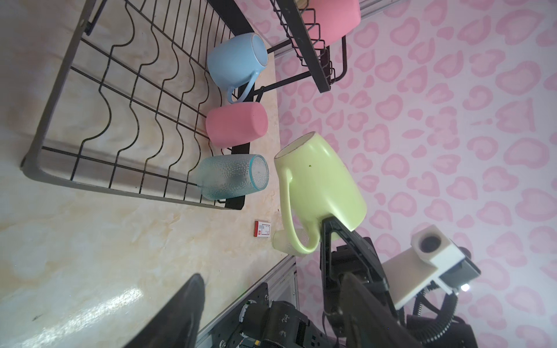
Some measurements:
Hey, how wide's the light blue mug at (238, 61)?
=> Around 4.7 in.
What does the teal tumbler at (232, 176) measure lengthwise?
=> Around 5.3 in.
In terms of distance to the camera, which is greater: the pale yellow-green mug at (319, 186) or the pink tumbler at (236, 124)?
=> The pink tumbler.
